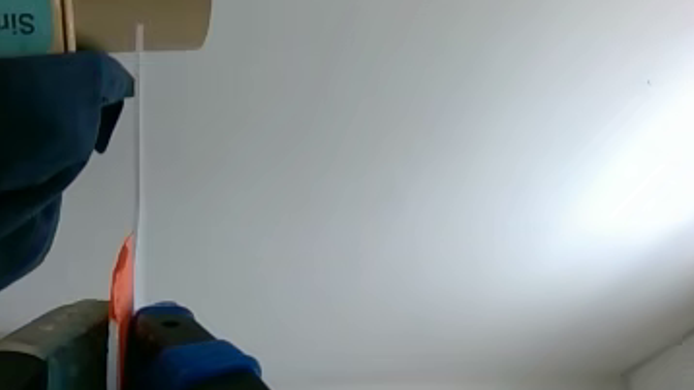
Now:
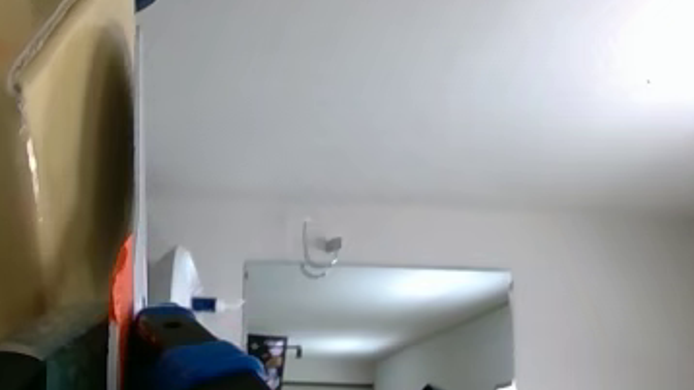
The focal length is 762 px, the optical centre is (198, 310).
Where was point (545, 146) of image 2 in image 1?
[457, 320]
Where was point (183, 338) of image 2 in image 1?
on the gripper
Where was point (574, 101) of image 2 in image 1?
[476, 281]
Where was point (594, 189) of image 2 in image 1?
[510, 355]
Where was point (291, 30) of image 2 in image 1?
[203, 235]
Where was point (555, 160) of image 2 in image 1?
[468, 332]
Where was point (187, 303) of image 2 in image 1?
out of view
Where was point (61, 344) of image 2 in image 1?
on the gripper
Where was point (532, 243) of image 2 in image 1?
out of view
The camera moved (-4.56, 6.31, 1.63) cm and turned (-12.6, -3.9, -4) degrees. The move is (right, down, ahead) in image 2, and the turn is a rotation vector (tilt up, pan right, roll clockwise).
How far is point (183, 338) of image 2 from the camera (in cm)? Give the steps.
Match in image 1: it moves with the camera, so can't triangulate
Depth ≈ 11.3 cm
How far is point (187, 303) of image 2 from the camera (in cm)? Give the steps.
Match in image 1: out of view, so can't triangulate
Depth ≈ 236.5 cm
